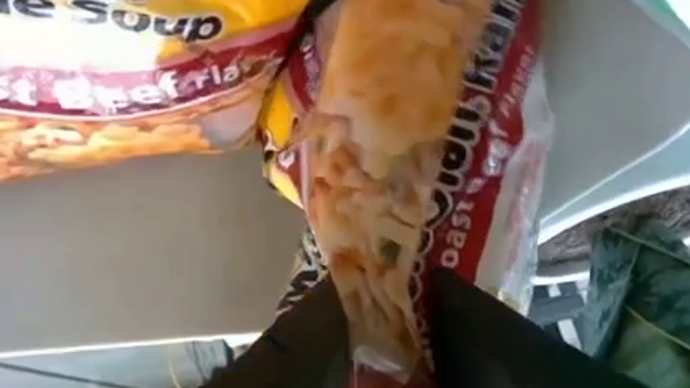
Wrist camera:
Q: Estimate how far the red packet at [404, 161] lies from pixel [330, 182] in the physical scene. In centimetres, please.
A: 1.4 centimetres
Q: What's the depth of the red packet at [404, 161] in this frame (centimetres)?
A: 9.6 centimetres
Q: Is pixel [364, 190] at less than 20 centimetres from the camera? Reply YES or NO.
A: YES
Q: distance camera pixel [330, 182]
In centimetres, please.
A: 10.0 centimetres
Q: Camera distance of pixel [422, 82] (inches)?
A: 3.8 inches
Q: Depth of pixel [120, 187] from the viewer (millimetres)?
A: 170 millimetres
